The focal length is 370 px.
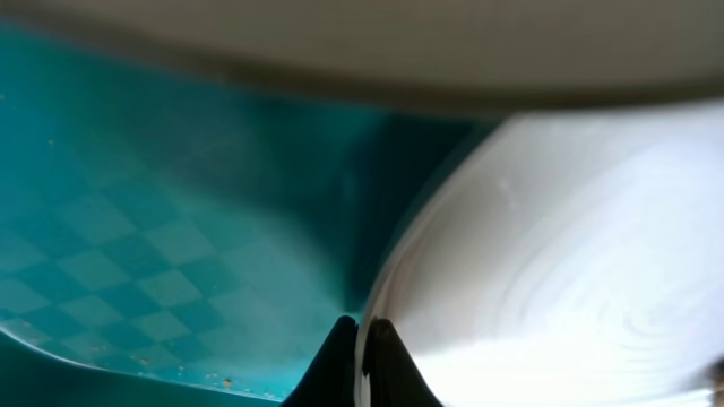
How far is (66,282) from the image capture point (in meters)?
0.093

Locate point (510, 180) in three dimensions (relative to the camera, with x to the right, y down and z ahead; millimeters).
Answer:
(34, -6, 84)

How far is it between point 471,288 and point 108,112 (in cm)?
9.5

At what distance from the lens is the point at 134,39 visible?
0.061 m

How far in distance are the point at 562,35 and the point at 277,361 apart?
0.379 ft

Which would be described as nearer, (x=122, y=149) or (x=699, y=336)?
(x=122, y=149)

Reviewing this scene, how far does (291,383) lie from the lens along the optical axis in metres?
0.126

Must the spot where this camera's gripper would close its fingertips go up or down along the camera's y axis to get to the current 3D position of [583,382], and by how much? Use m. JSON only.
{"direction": "down", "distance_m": 0.034}

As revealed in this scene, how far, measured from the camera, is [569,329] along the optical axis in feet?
0.387

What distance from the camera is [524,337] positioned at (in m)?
0.119

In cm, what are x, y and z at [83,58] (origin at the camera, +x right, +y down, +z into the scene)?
(-4.8, -2.5, 6.2)

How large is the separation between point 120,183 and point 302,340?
2.62 inches

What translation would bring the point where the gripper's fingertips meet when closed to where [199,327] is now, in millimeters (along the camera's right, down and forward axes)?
(-46, 2, 10)

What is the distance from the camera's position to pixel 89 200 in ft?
0.256

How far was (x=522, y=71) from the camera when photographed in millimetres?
70

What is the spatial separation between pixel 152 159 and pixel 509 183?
77mm

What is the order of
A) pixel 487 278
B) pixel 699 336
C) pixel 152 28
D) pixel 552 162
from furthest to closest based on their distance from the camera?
pixel 699 336 > pixel 487 278 > pixel 552 162 > pixel 152 28

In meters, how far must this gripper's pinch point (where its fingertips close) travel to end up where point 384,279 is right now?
0.015

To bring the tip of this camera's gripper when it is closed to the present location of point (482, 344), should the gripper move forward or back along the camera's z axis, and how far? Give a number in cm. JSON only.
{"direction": "forward", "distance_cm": 2.5}

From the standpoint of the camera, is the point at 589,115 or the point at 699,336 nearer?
the point at 589,115

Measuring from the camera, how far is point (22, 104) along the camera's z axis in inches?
2.56

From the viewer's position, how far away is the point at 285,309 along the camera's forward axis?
0.103m

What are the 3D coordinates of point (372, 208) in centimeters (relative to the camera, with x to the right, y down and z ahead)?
(0.2, 0.1, 8.5)

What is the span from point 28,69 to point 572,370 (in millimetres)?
172

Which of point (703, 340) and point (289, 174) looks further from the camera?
point (703, 340)

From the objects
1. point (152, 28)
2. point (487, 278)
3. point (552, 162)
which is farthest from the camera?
point (487, 278)

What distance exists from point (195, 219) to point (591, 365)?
0.141m
